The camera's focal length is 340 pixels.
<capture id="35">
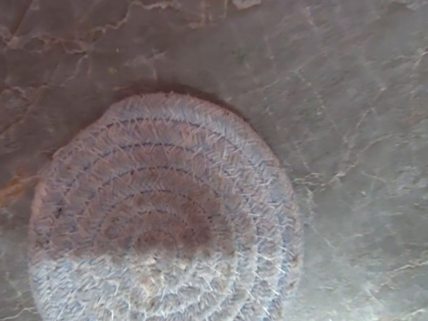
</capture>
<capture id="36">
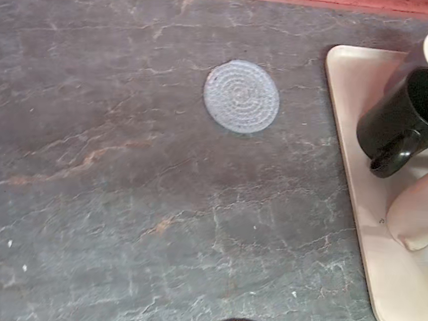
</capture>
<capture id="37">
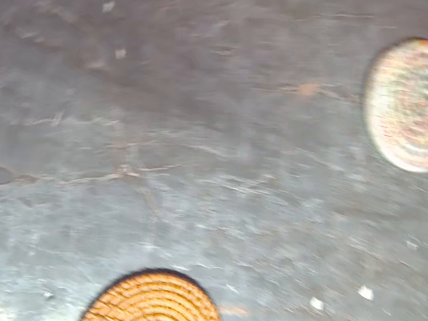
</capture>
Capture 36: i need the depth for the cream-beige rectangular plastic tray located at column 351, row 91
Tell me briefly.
0.507 metres.
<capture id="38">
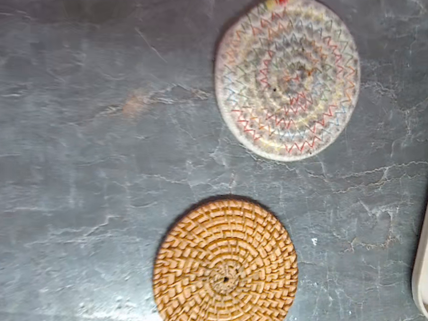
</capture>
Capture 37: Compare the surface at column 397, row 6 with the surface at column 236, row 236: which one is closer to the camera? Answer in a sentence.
The surface at column 236, row 236 sits closer.
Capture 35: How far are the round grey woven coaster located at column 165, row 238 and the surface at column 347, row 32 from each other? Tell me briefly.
~0.098 metres
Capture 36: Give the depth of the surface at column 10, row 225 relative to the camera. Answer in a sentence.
The camera is 0.347 metres from the surface at column 10, row 225.
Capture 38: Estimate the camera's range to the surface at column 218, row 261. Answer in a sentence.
I'd estimate 0.240 metres.
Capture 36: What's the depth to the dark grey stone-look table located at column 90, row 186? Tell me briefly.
Roughly 0.379 metres from the viewpoint.
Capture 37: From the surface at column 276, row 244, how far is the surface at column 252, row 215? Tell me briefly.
Looks like 0.030 metres.
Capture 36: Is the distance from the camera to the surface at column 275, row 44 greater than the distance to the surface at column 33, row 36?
yes
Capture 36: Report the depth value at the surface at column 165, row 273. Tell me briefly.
Estimated at 0.358 metres.
